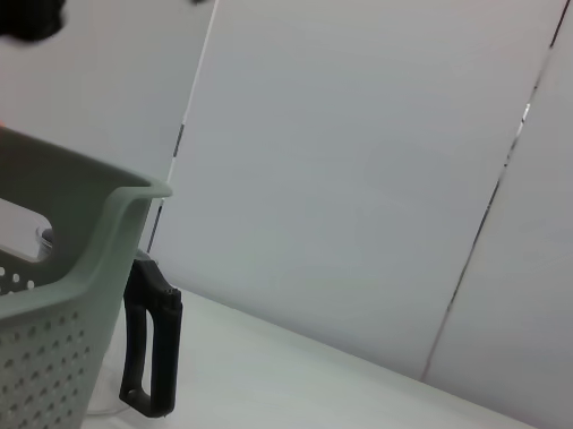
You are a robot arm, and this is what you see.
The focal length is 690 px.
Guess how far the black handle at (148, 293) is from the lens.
Approx. 47.4 centimetres
